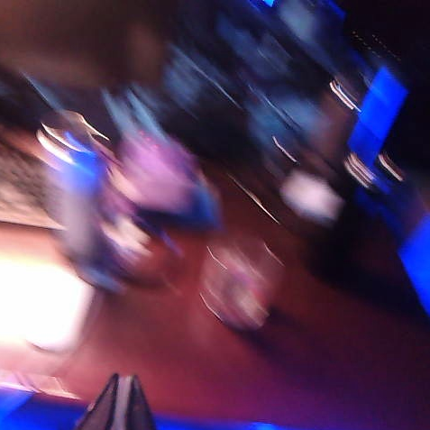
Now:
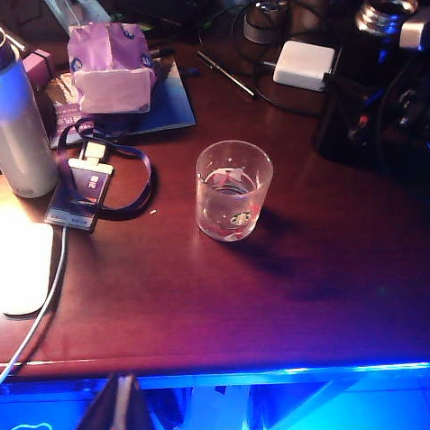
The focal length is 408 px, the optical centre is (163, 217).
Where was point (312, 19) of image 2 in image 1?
[321, 163]
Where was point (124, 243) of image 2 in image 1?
[146, 310]
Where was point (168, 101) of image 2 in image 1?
[197, 205]
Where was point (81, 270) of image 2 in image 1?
[107, 326]
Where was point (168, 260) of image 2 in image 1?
[181, 330]
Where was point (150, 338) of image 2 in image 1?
[158, 392]
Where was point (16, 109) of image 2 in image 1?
[87, 188]
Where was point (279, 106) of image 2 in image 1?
[288, 224]
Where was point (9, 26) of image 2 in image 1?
hidden
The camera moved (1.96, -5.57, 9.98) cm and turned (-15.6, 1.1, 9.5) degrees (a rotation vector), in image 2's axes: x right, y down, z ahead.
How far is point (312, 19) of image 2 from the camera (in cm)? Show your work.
Match in image 1: (321, 163)
Lens distortion: small
Corrected for the turn = (321, 163) rotated by (15.6, -1.1, -9.5) degrees = (304, 16)
Shift in x = 304 − 312 = -8 px, too small to triangulate
Depth ≈ 64.4 cm
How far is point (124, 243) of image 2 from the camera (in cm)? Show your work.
Match in image 1: (146, 310)
Lens distortion: small
Corrected for the turn = (146, 310) rotated by (15.6, -1.1, -9.5) degrees = (145, 200)
Shift in y = 200 − 243 = -43 px
Pixels from centre = 200 − 217 = -17 px
Depth = (focal length × move down − pixels from centre × move ahead) / shift = (408 × (-5.57) − (-17) × 9.98) / (-43) = (-2272.56 − (-169.66)) / (-43) = -2102.9 / (-43) = 48.9 cm
